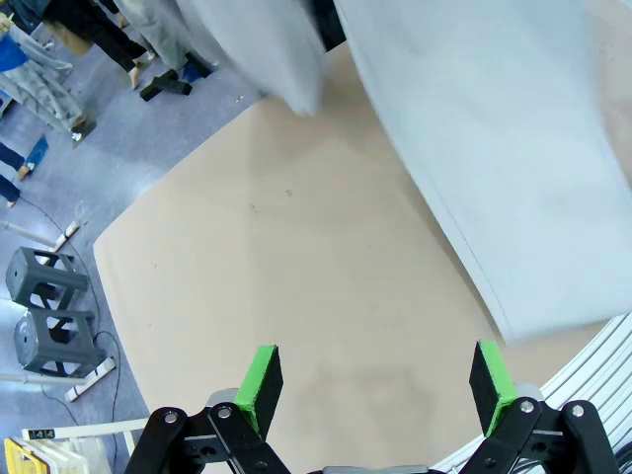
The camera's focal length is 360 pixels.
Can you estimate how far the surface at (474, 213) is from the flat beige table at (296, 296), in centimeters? 24.5 centimeters
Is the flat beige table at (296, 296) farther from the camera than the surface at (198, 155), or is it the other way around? The surface at (198, 155)
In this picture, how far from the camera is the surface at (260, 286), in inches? 18.6 inches
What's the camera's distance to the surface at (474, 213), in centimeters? 40.1 centimeters
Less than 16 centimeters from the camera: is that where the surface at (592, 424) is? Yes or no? Yes
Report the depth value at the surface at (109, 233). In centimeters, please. 59.5 centimeters
